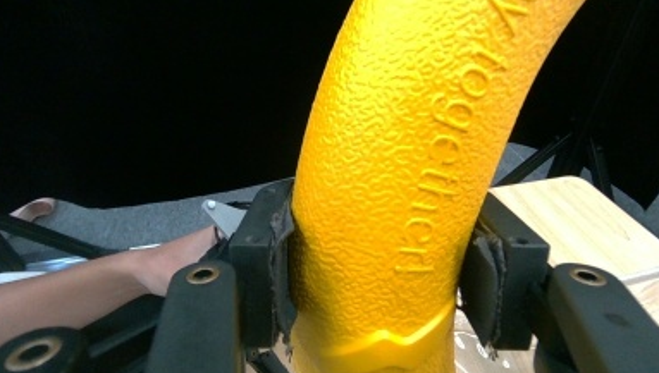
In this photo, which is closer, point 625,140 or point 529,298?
point 529,298

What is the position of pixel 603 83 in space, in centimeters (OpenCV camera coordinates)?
(82.0, -31.0, 109.2)

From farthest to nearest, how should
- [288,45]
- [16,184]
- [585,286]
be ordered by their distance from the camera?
[16,184]
[288,45]
[585,286]

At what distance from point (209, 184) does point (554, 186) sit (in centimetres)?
108.2

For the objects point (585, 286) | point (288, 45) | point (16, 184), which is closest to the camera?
point (585, 286)

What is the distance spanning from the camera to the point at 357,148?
0.228ft

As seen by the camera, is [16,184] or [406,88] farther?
[16,184]

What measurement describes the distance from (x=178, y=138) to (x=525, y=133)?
1.304 m

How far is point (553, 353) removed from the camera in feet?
0.219

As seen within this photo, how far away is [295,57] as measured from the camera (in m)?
1.064

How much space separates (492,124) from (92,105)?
1.243m

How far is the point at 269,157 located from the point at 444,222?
4.067 feet

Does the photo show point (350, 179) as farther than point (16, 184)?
No

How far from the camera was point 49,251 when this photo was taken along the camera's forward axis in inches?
55.48

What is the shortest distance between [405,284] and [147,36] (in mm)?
1095

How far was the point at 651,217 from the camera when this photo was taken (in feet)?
4.804

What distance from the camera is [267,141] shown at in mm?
1241

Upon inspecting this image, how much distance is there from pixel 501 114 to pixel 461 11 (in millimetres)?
20

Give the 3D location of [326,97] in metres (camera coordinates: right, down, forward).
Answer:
(-0.001, -0.018, 0.073)

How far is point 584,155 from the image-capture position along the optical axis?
4.214 ft

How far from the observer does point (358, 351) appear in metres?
0.080

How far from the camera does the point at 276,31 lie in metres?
1.012

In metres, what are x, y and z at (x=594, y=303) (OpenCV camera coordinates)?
(0.043, 0.019, 0.059)
